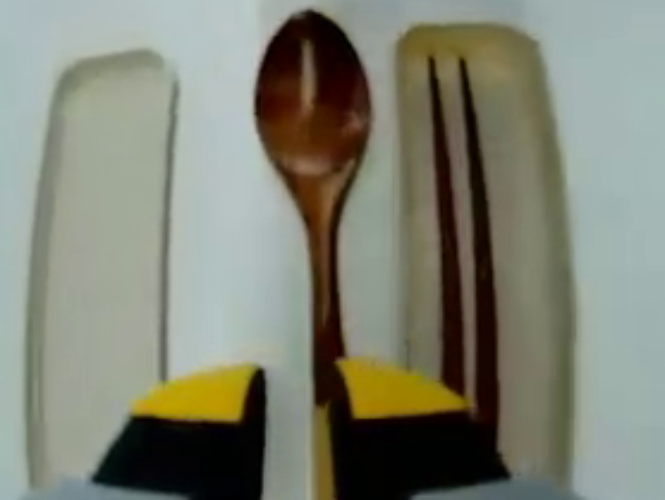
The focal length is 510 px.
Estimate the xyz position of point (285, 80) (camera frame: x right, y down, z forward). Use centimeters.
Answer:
(-1.6, -5.7, 16.1)

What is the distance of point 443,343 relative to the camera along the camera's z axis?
150 millimetres

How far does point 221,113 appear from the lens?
0.173 meters

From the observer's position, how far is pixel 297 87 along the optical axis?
159mm

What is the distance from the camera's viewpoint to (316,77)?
159 mm

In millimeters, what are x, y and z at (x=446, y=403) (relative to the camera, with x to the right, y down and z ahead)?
(22, 31, 94)

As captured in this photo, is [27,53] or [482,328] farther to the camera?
[27,53]

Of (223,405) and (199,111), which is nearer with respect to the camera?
(223,405)

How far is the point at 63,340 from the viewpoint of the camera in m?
0.159

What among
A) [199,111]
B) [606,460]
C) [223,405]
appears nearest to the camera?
[223,405]

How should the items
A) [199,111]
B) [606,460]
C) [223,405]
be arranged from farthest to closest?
[199,111] > [606,460] > [223,405]

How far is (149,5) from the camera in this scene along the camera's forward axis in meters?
0.188

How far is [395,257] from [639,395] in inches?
3.89

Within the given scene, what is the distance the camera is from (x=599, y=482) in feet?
0.448

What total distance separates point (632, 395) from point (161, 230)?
0.171m

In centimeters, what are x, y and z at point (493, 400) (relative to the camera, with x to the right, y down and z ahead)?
(4.9, 4.8, 14.5)

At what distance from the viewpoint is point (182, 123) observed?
0.569 feet

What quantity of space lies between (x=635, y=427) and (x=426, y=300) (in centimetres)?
8.8

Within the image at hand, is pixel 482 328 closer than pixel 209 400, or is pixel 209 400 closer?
pixel 209 400

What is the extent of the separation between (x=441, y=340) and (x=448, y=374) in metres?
0.011

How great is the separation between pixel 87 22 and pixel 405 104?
0.486ft

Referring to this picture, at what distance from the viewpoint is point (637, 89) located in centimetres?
16.2

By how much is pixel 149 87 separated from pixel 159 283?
0.078 meters
